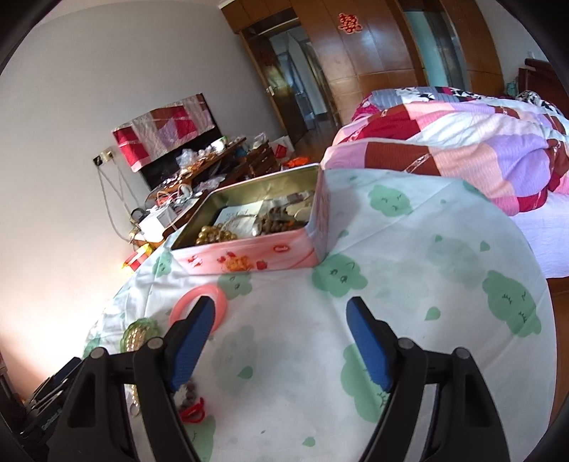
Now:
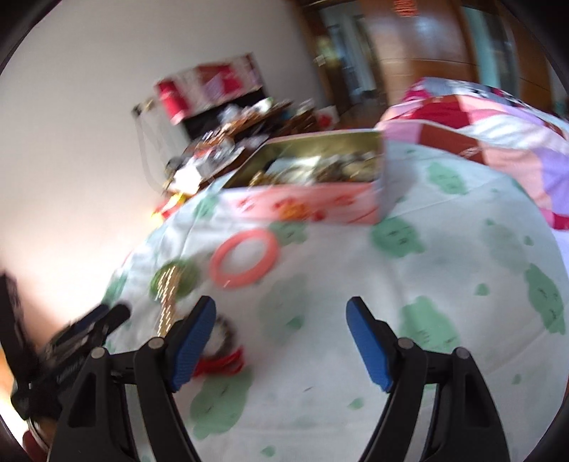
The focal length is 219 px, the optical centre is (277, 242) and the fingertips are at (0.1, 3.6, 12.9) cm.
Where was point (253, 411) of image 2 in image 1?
[220, 453]
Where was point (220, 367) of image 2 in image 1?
[186, 416]
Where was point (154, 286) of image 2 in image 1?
[124, 345]
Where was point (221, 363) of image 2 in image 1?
[187, 413]
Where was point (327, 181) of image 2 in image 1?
[268, 227]
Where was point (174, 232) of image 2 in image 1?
[137, 291]
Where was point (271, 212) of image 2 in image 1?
[217, 267]
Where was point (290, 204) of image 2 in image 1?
[232, 258]
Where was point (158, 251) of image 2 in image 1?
[124, 310]
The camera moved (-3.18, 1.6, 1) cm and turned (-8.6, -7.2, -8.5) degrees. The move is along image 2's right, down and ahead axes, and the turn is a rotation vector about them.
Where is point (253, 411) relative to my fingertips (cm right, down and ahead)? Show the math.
Same point in image 1: (220, 453)
Lens distortion: too large to triangulate
Depth by eye ≈ 11.2 cm
Right of the camera ≈ -1.6 cm
Down from the camera ≈ 11.2 cm
From the fingertips = (right, down, depth) - fingertips = (-1.6, 11.2, 11.2) - (0.1, 3.6, 12.9) = (-1.7, 7.6, -1.7) cm
Between the fingers? no
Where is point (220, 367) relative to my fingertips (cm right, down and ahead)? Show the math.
Same point in image 1: (186, 416)
Lens distortion: too large to triangulate
Depth by eye ≈ 14.3 cm
Right of the camera ≈ -4.4 cm
Down from the camera ≈ 9.5 cm
From the fingertips = (right, down, depth) - fingertips = (-4.4, 9.5, 14.3) - (0.1, 3.6, 12.9) = (-4.5, 5.9, 1.4) cm
Between the fingers? no
